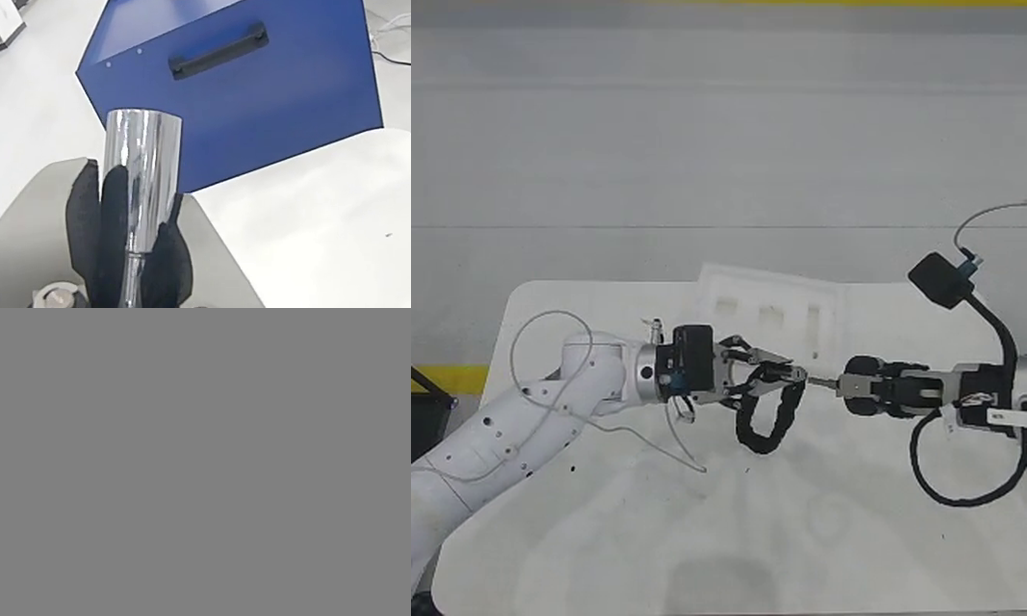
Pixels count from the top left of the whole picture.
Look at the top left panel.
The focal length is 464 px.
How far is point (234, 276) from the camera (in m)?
0.102
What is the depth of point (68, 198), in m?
0.104
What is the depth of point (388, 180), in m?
0.541
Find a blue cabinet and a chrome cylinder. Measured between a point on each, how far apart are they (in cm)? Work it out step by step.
Blue cabinet: pixel (242, 74), depth ≈ 66.7 cm
Chrome cylinder: pixel (141, 192), depth ≈ 10.8 cm
Gap across the image ≈ 24.3 cm
Depth gap = 66.7 - 10.8 = 55.9 cm
Straight-line distance = sqrt(gap across the image^2 + depth gap^2) = sqrt(24.3^2 + 55.9^2) = 61.0 cm
